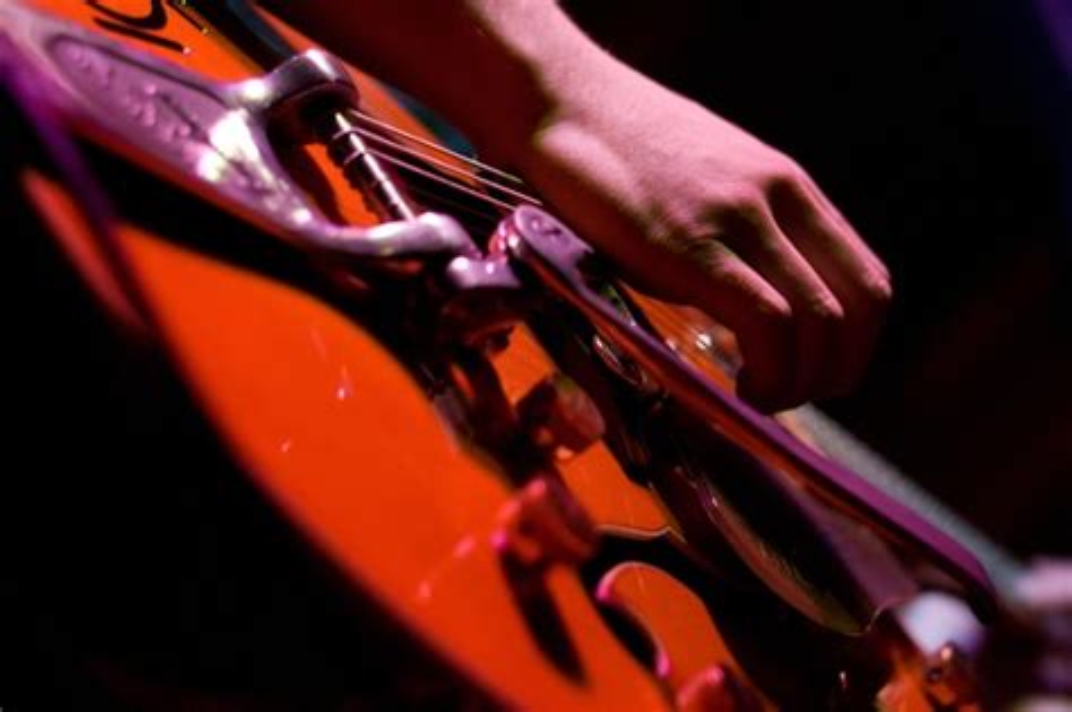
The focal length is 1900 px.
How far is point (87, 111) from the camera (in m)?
0.417
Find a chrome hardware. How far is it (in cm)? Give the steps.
Pixel: (722, 410)
Edge pixels: (500, 229), (993, 604)
Size in the image = √((993 − 500)² + (604 − 229)²) = 619 px
Physical size ≈ 16.0 cm
Distance from the camera = focal length × physical size ÷ size in the image = 1900 × 16.0 ÷ 619 = 49.1 cm
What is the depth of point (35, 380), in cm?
39.0
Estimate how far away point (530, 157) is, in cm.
59.1
